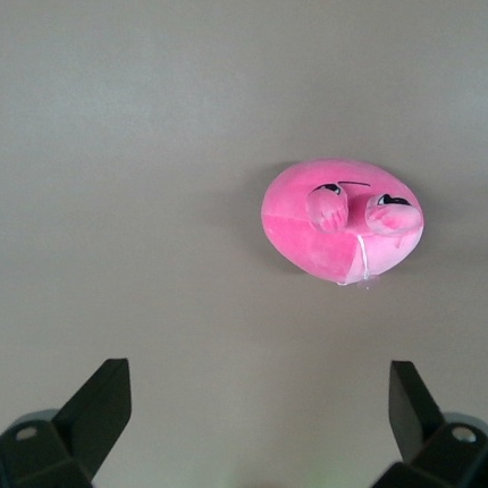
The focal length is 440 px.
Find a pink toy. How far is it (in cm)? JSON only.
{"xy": [341, 218], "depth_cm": 41.3}
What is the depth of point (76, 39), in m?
0.568
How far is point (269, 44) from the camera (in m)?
0.569
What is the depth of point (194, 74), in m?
0.576
